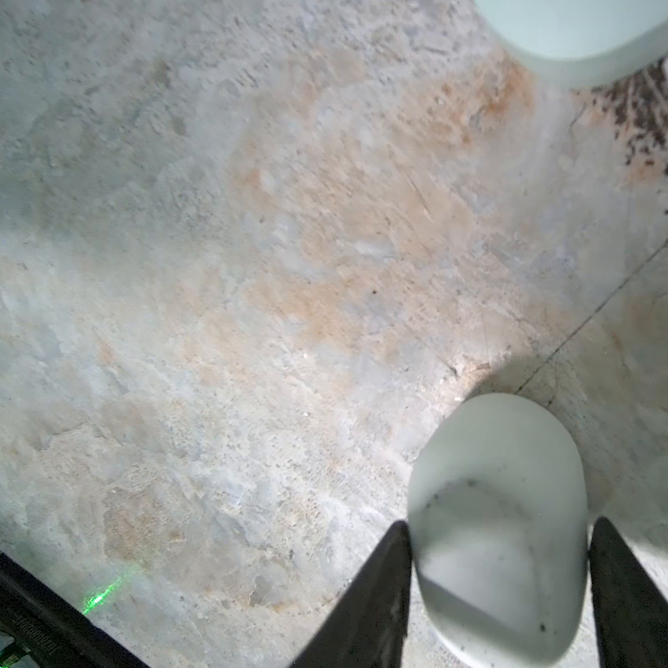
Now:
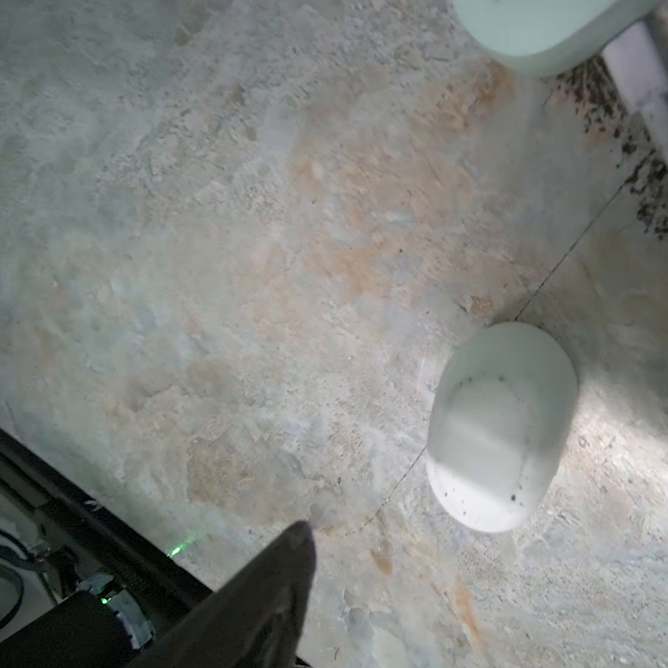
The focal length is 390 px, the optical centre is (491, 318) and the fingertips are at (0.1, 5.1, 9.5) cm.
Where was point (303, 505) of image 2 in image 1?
[246, 576]
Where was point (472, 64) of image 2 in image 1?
[477, 62]
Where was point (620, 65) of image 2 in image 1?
out of view
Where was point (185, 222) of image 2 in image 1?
[95, 230]
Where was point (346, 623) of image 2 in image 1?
out of view
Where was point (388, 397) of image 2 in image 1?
[353, 465]
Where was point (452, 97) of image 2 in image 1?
[448, 103]
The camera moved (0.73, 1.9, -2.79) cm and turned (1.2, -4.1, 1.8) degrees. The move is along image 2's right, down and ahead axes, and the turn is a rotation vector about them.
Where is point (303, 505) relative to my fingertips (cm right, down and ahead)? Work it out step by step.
In image 1: (246, 576)
Lens distortion: small
Corrected for the turn = (246, 576) rotated by (-1.2, 4.1, -1.8) degrees = (288, 584)
Parallax in y = 584 - 505 = 79 px
Pixels from centre = 584 - 318 = 266 px
Depth = (focal length · move down - pixels from centre · move ahead) / parallax = (390 · 1.9 - 266 · (-2.79)) / 79 = (741 - (-742.14)) / 79 = 1483.14 / 79 = 18.8 cm
Right of the camera ≈ -9.1 cm
Down from the camera ≈ 8.4 cm
From the fingertips = (right, down, depth) - fingertips = (-9.1, 8.4, 18.8) - (0.1, 5.1, 9.5) = (-9.2, 3.3, 9.3) cm
If I closed now, would that point be between the fingertips? no
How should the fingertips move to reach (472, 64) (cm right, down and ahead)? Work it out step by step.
In image 1: (477, 62)
Lens distortion: small
Corrected for the turn = (477, 62) rotated by (-1.2, 4.1, -1.8) degrees = (497, 74)
Parallax in x = 497 - 472 = 25 px
Pixels from centre = 497 - 491 = 6 px
Depth = (focal length · move right - pixels from centre · move ahead) / parallax = (390 · 0.73 - 6 · (-2.79)) / 25 = (284.7 - (-16.74)) / 25 = 301.44 / 25 = 12.1 cm
Right of the camera ≈ -0.6 cm
Down from the camera ≈ -7.3 cm
From the fingertips = (right, down, depth) - fingertips = (-0.6, -7.3, 12.1) - (0.1, 5.1, 9.5) = (-0.7, -12.4, 2.6) cm
If I closed now, would that point be between the fingertips? no
